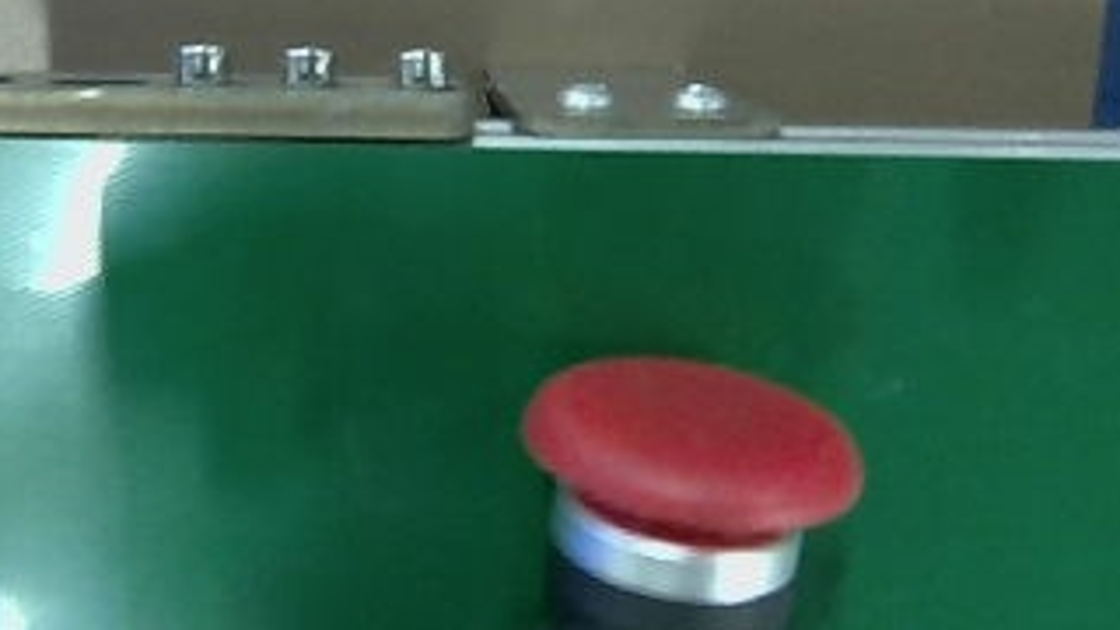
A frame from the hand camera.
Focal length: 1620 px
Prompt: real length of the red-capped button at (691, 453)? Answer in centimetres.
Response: 4.5 centimeters

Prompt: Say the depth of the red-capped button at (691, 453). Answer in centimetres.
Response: 21.3 centimeters

